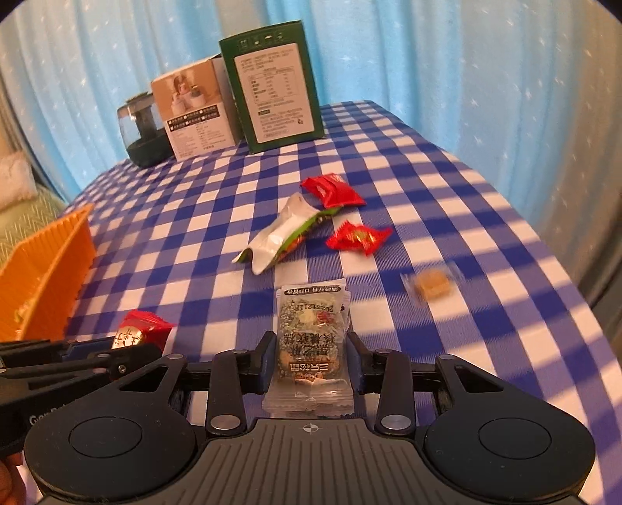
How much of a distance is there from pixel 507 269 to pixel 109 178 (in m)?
0.823

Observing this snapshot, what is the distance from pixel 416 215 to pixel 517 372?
0.576 ft

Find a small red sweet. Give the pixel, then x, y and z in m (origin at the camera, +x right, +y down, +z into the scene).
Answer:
(358, 239), at (0.039, -0.024, 0.233)

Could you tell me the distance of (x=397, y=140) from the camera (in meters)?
0.387

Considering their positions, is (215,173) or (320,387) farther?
(215,173)

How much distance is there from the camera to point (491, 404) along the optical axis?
56 mm

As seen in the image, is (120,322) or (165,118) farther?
(165,118)

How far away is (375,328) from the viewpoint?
192 millimetres

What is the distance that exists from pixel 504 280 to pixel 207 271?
0.261 meters

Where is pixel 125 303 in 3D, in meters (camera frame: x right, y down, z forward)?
(-0.189, 0.035, 0.253)

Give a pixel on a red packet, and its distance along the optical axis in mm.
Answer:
(334, 190), 288 mm

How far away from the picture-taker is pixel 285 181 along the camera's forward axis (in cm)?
35.5

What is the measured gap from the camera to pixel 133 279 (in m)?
0.278

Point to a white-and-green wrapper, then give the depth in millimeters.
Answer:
(280, 237), 245 millimeters

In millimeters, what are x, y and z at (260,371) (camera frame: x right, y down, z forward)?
(-17, 34, 92)

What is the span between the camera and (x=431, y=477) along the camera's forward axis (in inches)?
1.55

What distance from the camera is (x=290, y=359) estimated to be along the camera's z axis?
0.136 metres

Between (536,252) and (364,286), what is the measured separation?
0.543ft

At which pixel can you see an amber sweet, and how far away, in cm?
(430,289), 19.4 cm

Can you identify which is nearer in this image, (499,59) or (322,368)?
(322,368)

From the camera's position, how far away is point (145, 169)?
0.551 m
